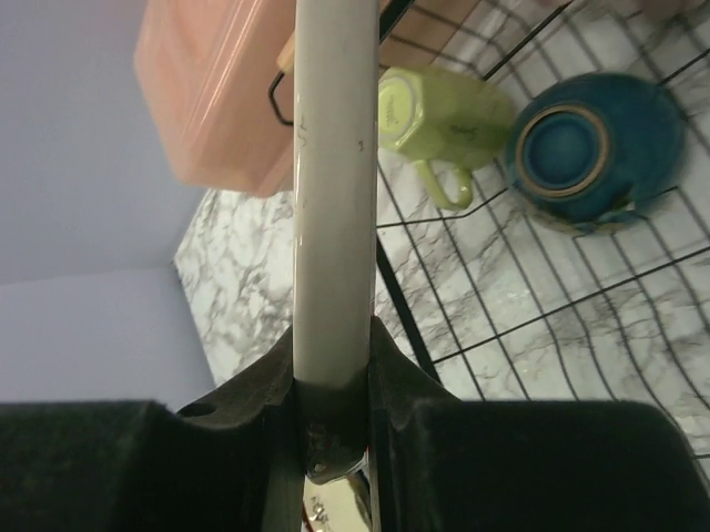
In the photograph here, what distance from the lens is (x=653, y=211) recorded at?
0.328 m

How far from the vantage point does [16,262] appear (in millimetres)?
822

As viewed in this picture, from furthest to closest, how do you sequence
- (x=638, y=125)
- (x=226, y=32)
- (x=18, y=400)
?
(x=18, y=400) → (x=226, y=32) → (x=638, y=125)

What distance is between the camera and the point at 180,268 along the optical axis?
3.291ft

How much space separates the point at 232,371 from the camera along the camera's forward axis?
9.5cm

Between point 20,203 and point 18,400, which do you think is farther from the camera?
point 18,400

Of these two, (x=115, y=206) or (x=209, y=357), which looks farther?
(x=209, y=357)

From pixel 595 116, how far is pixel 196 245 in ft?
2.683

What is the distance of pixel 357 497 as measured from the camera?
568mm

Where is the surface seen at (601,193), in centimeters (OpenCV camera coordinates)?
(15.9, -4.9, 28.1)

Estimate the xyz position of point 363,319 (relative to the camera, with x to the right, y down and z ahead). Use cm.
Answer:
(0.1, 1.1, 9.5)

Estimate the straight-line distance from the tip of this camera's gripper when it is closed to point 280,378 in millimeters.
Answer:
51

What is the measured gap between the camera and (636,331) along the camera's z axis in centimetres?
34.8

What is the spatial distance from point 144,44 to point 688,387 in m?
0.599

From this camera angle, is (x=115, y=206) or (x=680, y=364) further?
(x=115, y=206)

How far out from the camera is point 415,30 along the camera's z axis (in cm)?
39.1

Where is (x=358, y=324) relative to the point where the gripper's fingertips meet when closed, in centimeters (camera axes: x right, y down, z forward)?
(0.6, -0.8, -5.5)

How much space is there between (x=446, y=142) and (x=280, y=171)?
8.43 inches

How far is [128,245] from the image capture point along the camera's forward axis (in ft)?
3.063

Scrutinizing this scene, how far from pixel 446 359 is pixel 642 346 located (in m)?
0.196

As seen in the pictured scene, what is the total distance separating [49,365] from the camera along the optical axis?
83.7 cm

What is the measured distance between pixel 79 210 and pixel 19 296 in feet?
0.866

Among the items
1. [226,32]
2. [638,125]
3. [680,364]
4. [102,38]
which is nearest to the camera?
[638,125]

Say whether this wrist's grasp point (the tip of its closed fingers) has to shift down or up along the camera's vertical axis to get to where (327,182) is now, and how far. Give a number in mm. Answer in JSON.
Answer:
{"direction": "up", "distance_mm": 36}

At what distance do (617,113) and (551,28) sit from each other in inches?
5.72

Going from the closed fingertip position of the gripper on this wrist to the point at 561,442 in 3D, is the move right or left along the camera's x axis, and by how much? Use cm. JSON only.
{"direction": "right", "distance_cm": 2.1}

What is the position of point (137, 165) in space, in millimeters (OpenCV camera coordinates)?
(-371, -173, 726)
